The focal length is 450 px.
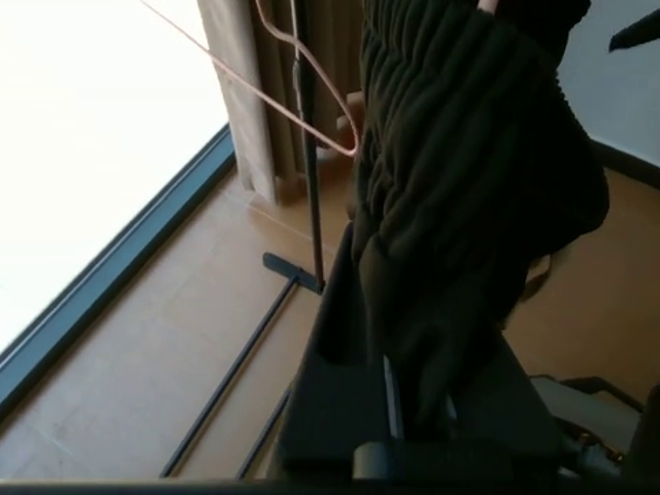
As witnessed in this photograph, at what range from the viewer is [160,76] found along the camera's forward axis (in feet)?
3.908

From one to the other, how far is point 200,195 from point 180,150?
5.80 inches

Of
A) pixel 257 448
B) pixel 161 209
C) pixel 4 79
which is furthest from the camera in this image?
pixel 161 209

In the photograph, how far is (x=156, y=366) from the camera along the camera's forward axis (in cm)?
122.5

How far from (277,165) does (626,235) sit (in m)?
1.158

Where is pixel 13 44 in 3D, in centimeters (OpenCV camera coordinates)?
(-59.3, -38.1, 87.8)

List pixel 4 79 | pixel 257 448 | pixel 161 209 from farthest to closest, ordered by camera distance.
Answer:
pixel 161 209, pixel 257 448, pixel 4 79

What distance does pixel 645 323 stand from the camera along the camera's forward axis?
126.7 cm

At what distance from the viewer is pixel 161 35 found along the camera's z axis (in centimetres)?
113.3

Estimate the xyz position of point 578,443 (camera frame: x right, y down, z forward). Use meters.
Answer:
(0.514, 0.406, 0.898)

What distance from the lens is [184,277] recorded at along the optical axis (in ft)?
4.428

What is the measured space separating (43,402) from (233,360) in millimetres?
476

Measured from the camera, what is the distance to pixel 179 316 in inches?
50.81

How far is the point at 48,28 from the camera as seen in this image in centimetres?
89.9

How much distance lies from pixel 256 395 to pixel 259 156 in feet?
2.095

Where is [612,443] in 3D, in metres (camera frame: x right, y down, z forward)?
(0.592, 0.411, 0.902)

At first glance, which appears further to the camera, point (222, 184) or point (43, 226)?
point (222, 184)

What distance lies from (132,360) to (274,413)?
16.04 inches

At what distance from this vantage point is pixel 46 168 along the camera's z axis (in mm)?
1083

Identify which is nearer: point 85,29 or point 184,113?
point 85,29

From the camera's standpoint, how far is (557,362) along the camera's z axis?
122.7 centimetres

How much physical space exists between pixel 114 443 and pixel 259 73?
95.3 centimetres

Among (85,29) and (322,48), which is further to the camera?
(322,48)
